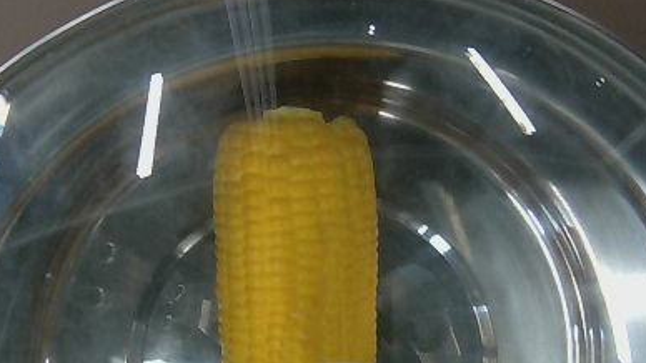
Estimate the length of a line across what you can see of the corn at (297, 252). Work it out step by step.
Physical size ≈ 4.9 cm
Edge pixels: (217, 256), (377, 250)
Size in pixels = √((377 − 217)² + (256 − 250)²) = 160 px
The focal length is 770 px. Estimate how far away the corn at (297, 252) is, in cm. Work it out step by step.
Depth = focal length × physical size ÷ size in pixels = 770 × 4.9 ÷ 160 = 23.6 cm
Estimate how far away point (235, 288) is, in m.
0.236
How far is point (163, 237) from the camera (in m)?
0.255
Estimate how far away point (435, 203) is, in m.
0.277
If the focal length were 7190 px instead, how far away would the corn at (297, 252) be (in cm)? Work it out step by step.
Depth = focal length × physical size ÷ size in pixels = 7190 × 4.9 ÷ 160 = 220.2 cm
